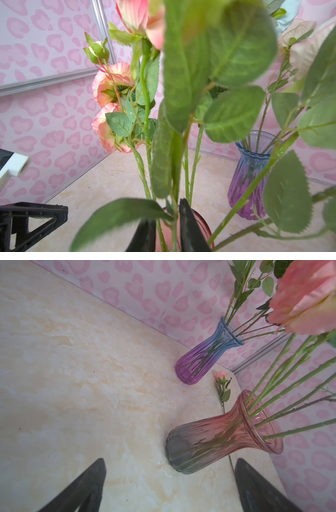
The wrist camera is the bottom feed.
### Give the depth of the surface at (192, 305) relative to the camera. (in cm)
56.4 centimetres

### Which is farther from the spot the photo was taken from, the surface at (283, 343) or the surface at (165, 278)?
the surface at (283, 343)

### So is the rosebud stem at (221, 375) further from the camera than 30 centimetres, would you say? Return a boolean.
true

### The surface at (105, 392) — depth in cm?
32.3 centimetres

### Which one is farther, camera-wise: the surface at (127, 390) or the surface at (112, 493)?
the surface at (127, 390)

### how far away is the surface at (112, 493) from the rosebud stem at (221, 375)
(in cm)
59.2 centimetres

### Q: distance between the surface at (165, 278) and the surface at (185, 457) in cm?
51.9 centimetres

